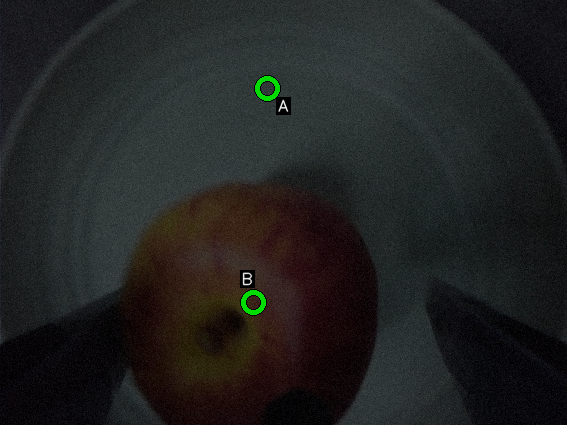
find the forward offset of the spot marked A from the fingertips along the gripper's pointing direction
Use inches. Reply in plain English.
The spot marked A: 1.5 in.
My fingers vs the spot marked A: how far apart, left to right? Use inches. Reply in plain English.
Looks like 0.3 in to the left.
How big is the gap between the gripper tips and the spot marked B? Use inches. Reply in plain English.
Estimated at 2.0 in.
